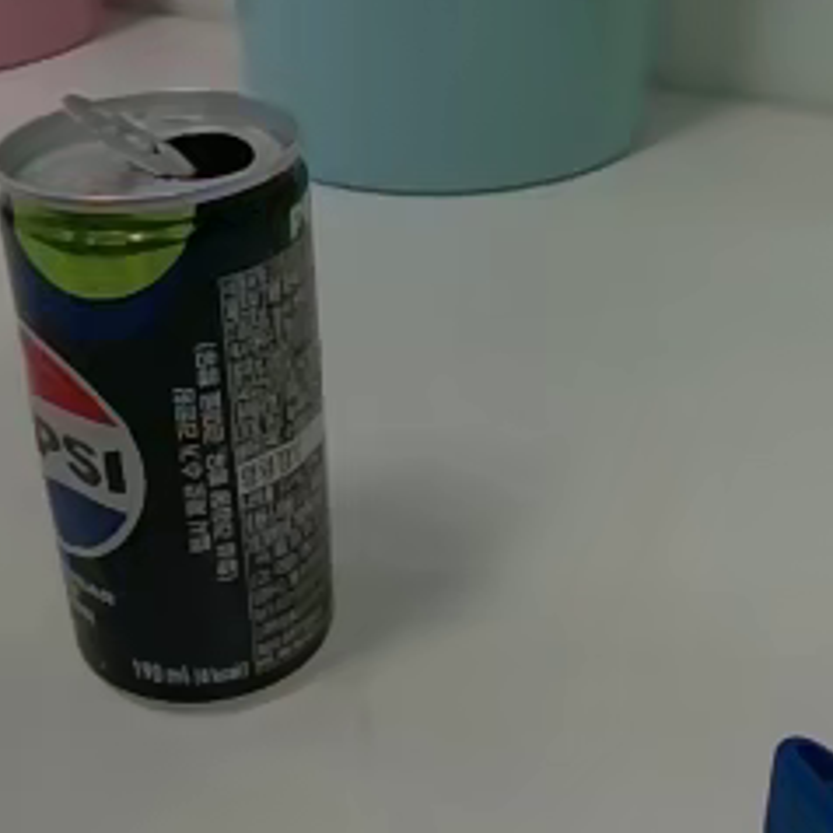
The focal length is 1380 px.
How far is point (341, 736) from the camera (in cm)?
25.3
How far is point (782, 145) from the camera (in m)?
0.492
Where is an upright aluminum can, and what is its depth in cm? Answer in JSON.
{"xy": [169, 397], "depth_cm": 22.5}
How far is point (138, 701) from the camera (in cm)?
26.4
